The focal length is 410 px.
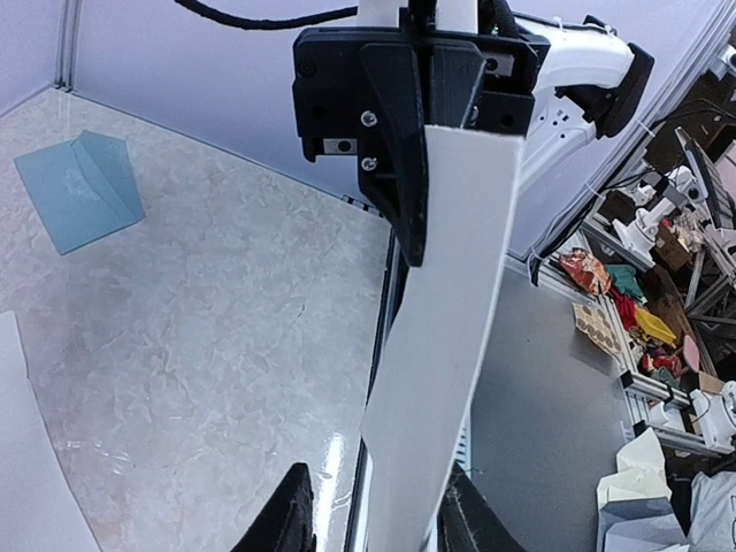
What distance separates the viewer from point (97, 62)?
1.913ft

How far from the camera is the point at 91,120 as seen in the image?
0.532 metres

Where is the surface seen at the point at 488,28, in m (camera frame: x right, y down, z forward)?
(0.074, -0.155, 0.214)

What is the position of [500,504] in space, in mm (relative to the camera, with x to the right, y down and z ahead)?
(151, 262, 401)

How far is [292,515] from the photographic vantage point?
7.0 centimetres

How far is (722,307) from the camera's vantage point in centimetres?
251.7

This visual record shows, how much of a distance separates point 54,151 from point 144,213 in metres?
0.204

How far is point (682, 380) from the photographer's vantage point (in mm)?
2002

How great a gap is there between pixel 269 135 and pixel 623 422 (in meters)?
0.807

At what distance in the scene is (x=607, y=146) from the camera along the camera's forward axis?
0.600 metres

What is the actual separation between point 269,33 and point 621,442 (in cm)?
87.9

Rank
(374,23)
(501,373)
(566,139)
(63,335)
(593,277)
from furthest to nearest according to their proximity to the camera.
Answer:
(593,277) → (501,373) → (566,139) → (63,335) → (374,23)

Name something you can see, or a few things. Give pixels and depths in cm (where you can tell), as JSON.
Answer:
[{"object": "teal envelope", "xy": [79, 190], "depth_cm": 43.7}, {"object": "sheet", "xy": [449, 345]}]

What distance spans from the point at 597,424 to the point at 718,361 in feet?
10.490

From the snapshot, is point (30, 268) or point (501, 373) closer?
point (30, 268)

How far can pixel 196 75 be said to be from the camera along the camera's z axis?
1.968 feet

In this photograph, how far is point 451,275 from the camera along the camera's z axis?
9.0cm

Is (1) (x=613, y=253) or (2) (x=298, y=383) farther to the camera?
(1) (x=613, y=253)
